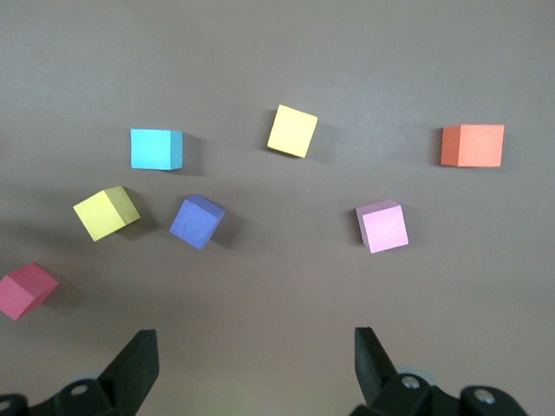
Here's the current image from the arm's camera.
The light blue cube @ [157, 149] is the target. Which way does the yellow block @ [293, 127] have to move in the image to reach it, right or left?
left
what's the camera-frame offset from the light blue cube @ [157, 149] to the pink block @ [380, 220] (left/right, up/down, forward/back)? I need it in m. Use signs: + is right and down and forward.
(0.336, 0.107, 0.007)
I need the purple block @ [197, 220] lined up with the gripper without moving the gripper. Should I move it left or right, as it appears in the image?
right
